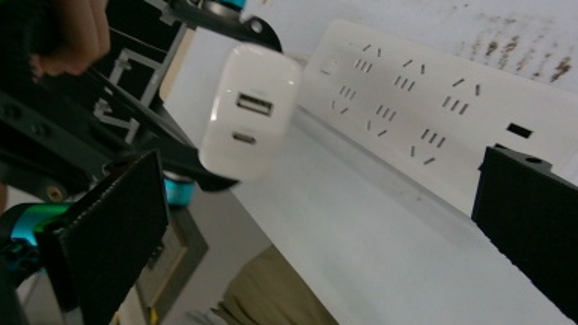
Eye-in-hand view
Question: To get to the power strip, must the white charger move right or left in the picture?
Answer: Right.

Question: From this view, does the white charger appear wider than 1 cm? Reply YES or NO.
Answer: YES.

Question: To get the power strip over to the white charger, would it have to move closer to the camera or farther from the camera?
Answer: Closer.

